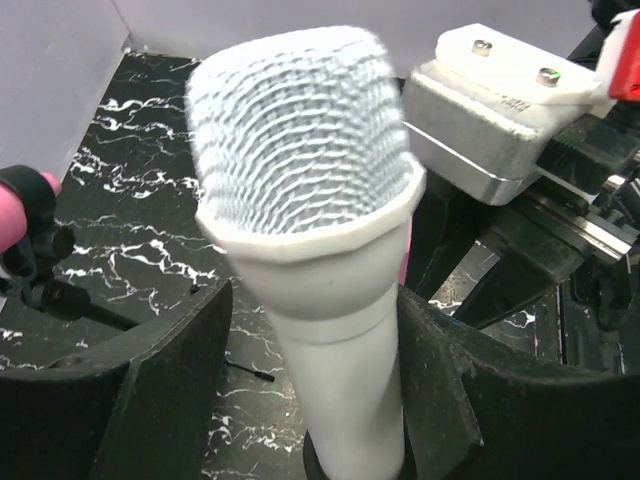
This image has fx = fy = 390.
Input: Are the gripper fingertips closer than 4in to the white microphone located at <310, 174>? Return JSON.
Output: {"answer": true}
